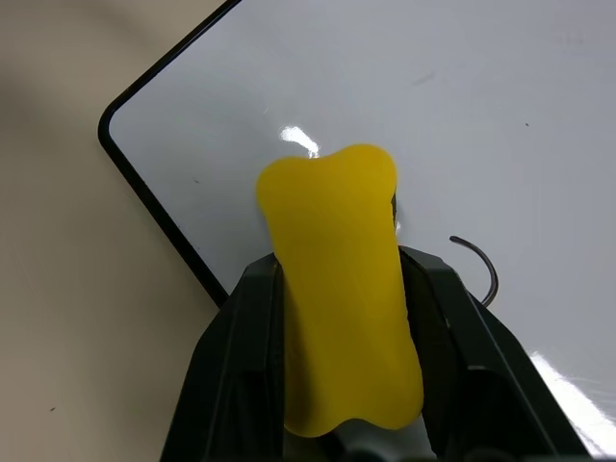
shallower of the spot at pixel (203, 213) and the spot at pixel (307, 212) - the spot at pixel (307, 212)
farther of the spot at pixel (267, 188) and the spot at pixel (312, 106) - the spot at pixel (312, 106)
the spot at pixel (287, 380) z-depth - 8.3 centimetres
